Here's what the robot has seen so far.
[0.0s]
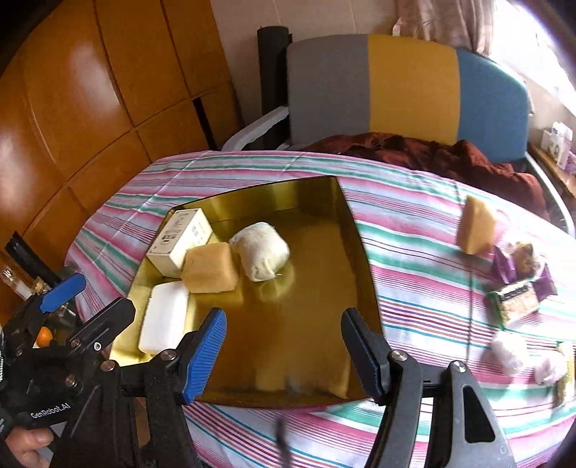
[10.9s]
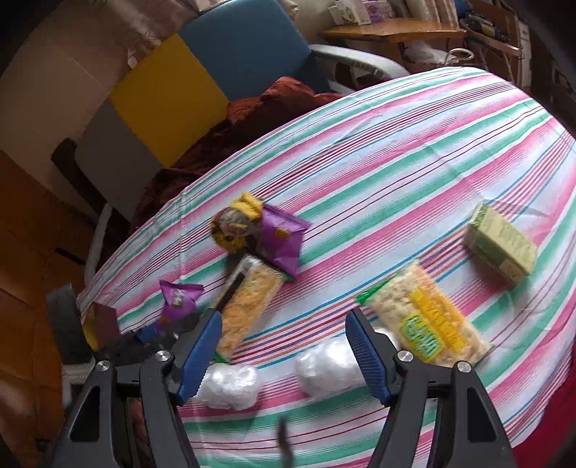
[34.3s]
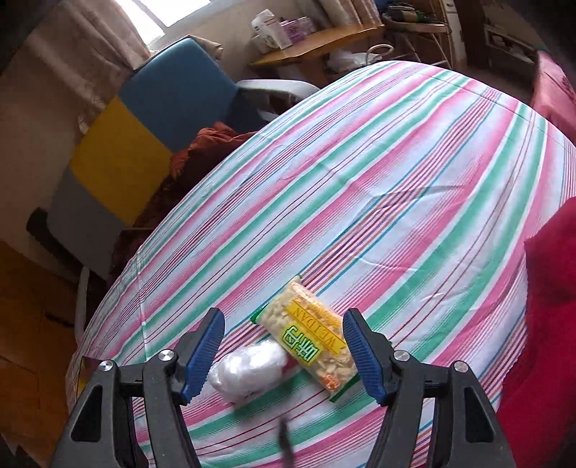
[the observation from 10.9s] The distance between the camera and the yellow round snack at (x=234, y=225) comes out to 21.9 cm.
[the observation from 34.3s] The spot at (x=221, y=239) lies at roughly 29.2 cm from the camera.
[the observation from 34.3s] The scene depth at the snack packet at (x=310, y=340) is 15.8 cm.
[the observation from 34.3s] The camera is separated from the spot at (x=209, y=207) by 34.1 cm.
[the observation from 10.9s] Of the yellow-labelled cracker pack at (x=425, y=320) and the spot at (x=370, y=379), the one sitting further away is the yellow-labelled cracker pack at (x=425, y=320).
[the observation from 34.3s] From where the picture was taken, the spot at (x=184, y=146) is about 75.2 cm away.
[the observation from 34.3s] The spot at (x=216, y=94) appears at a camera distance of 68.7 cm.
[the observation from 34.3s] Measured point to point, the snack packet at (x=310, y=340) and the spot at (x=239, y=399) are 10.1 cm apart.
